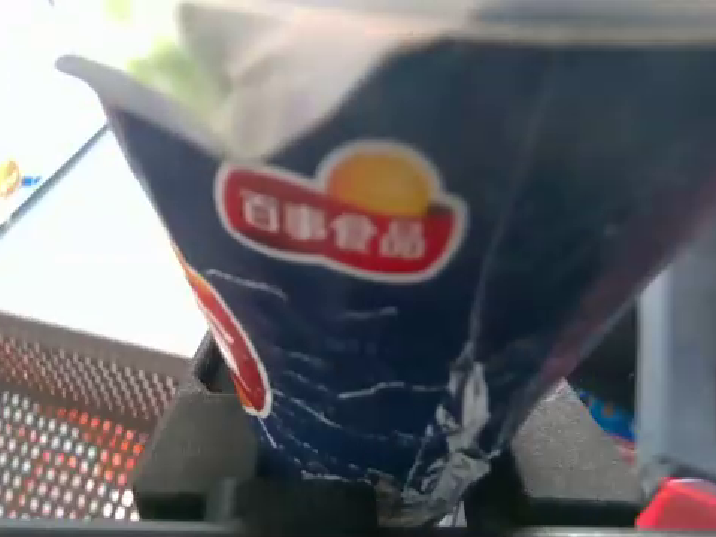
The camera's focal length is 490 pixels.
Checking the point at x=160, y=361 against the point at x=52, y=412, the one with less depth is the point at x=160, y=361.
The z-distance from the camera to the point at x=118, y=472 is 0.334 m.
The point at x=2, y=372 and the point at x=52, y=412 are 0.050 m apart.
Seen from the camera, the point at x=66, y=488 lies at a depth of 0.330 m.
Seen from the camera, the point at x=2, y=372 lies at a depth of 0.354 m.
